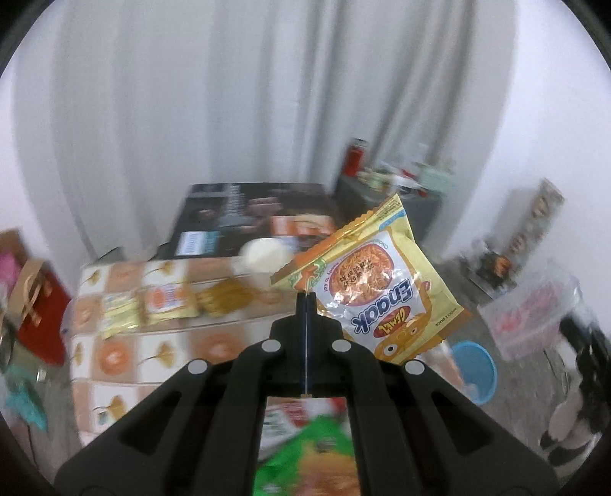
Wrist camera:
<question>Tell me how far it is between the spot at pixel <239, 102> and the spot at pixel <294, 409>.
[A] 3157 mm
[B] 2128 mm
[C] 1434 mm
[D] 967 mm</question>
<answer>D</answer>
<question>The spot at pixel <464, 141> or the spot at pixel <294, 409>, farther from camera?
[A] the spot at pixel <464, 141>
[B] the spot at pixel <294, 409></question>
<answer>A</answer>
<question>How long would a straight line from the spot at pixel <157, 234> to the spot at pixel <322, 407> be?
[A] 1931 mm
[B] 642 mm
[C] 370 mm
[D] 1114 mm</question>
<answer>D</answer>
<question>What's the depth of the spot at pixel <487, 286> in this frame?
[A] 781 mm
[B] 1145 mm</question>
<answer>B</answer>
<question>Now find how far the spot at pixel <487, 286> is from the spot at pixel <464, 141>.
[A] 895 mm
[B] 517 mm</question>
<answer>A</answer>
<question>how far away is the spot at pixel <322, 407> from the camera in this shot
[A] 246 mm
[B] 723 mm
[C] 422 mm</question>
<answer>A</answer>
<question>What's the camera depth reading for the spot at pixel <491, 309>?
[A] 2120 mm
[B] 4264 mm
[C] 1054 mm
[D] 524 mm</question>
<answer>C</answer>
